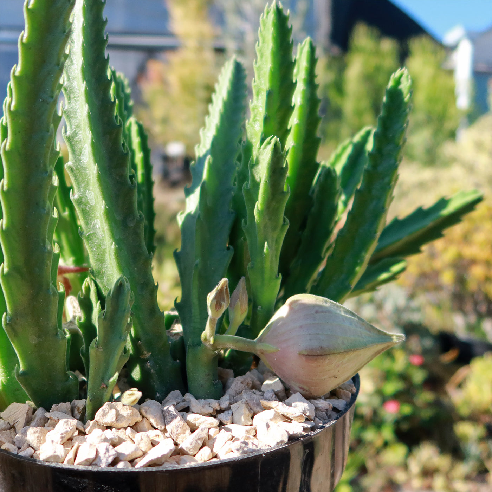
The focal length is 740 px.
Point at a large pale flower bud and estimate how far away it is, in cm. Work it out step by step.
Pixel: (319, 344)
Opposite edges: (258, 341), (404, 338)
Size in pixels = √((404 - 258)² + (341 - 338)²) = 146 px
Real size ≈ 7.0 cm
Distance from the camera = focal length × real size / size in pixels = 740 × 7.0 / 146 = 35.5 cm
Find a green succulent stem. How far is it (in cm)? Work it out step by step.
Pixel: (209, 223)
Opposite edges: (194, 395), (228, 61)
Size in pixels = √((228 - 194)² + (395 - 61)²) = 336 px
Real size ≈ 18.7 cm
Distance from the camera = focal length × real size / size in pixels = 740 × 18.7 / 336 = 41.2 cm
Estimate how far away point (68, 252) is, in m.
0.46
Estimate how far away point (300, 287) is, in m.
0.42
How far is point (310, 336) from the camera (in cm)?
34.5
